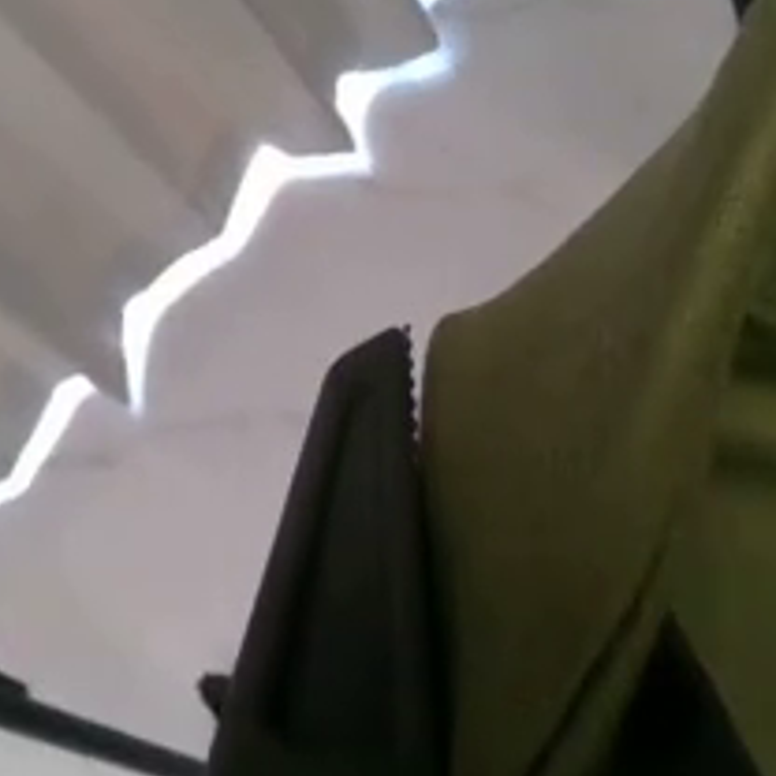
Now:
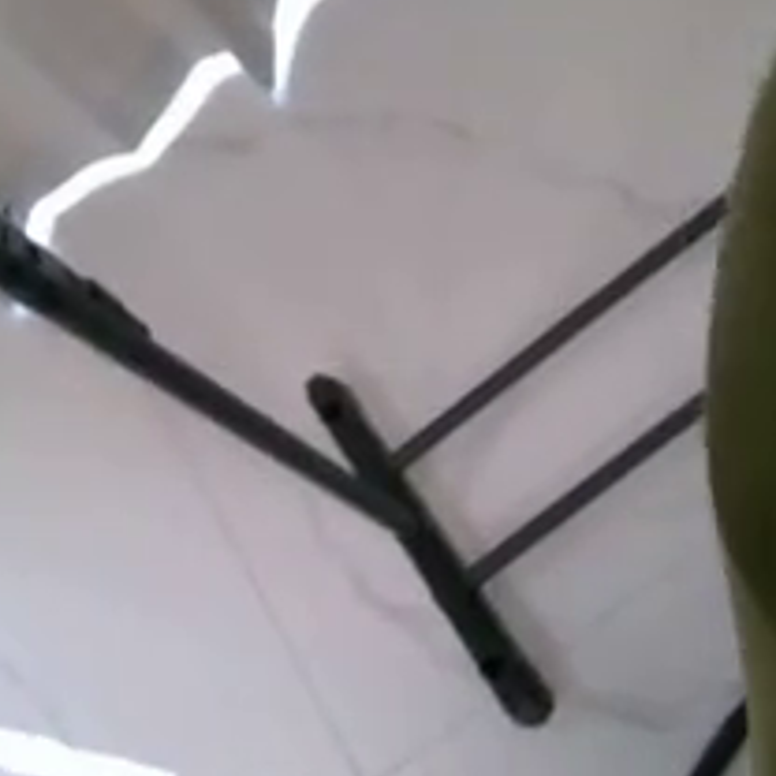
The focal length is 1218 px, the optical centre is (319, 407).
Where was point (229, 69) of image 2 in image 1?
[84, 390]
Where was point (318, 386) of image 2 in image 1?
[209, 684]
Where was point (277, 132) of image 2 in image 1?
[141, 445]
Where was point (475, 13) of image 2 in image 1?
[305, 309]
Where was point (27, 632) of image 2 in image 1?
out of view
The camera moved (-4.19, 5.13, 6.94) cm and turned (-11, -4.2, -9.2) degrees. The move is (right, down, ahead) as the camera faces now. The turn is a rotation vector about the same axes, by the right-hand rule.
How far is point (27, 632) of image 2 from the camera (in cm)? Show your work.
Match in image 1: out of view, so can't triangulate
Depth by eye ≈ 131.0 cm
